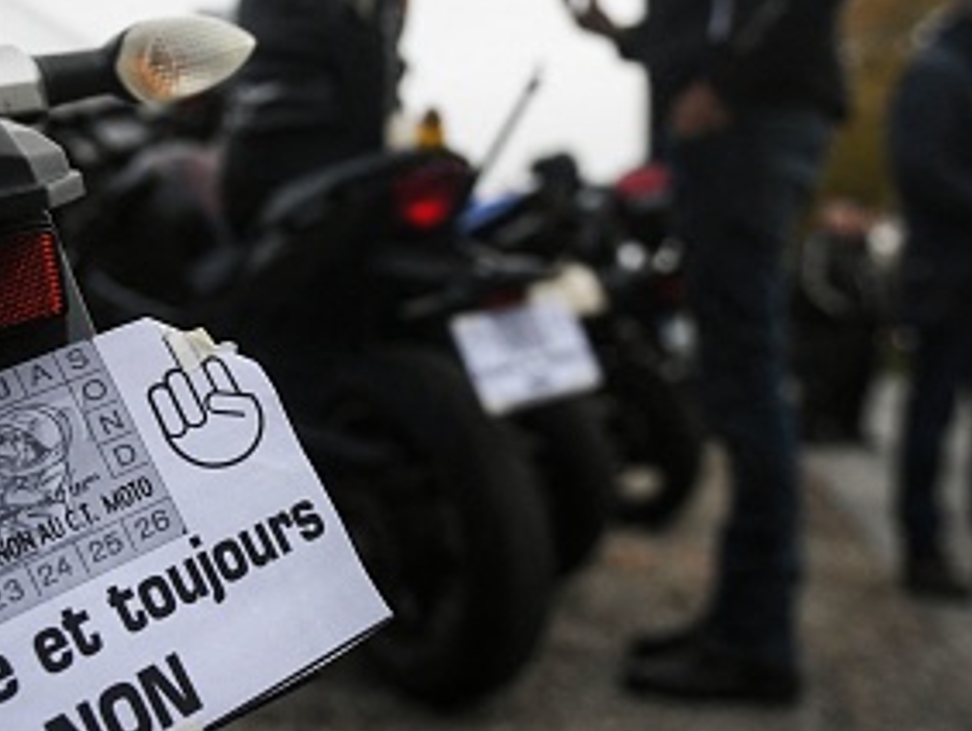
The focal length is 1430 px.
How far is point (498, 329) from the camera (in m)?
2.405
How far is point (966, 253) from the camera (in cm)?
368.0
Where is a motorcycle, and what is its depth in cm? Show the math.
Location: (363, 377)
Endpoints: (108, 108), (542, 632)
Size in pixels = √((542 − 108)² + (632 − 108)²) = 680 px
Real size ≈ 114.7 cm
Distance = focal length × real size ÷ size in pixels = 1430 × 114.7 ÷ 680 = 241.2 cm
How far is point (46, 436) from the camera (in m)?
1.018
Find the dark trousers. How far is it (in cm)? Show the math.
Location: (746, 356)
Endpoints: (746, 115), (760, 653)
Size in pixels = √((760 − 746)² + (653 − 115)²) = 538 px
Real size ≈ 97.2 cm
Distance = focal length × real size ÷ size in pixels = 1430 × 97.2 ÷ 538 = 258.4 cm
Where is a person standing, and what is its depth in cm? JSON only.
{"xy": [729, 143], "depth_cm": 259.6}
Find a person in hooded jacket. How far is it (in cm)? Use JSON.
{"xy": [970, 284], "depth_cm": 366.6}
